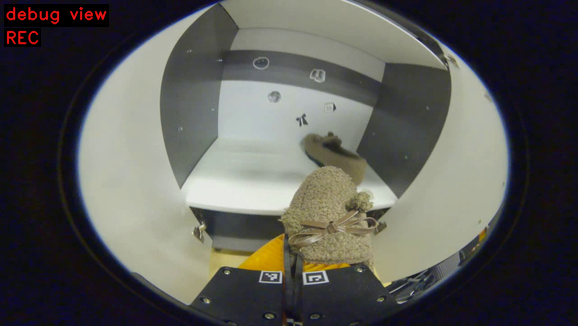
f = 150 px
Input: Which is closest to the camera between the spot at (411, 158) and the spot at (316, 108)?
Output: the spot at (411, 158)
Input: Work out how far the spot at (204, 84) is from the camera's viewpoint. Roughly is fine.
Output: 235 mm
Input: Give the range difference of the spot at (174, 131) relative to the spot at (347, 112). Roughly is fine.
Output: -233 mm
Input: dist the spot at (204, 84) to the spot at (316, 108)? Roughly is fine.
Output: 316 mm
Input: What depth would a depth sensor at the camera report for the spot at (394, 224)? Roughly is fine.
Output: 280 mm
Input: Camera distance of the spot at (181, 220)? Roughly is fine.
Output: 182 mm
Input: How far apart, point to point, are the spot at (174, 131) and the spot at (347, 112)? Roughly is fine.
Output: 465 mm
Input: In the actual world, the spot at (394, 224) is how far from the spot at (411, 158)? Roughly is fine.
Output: 205 mm
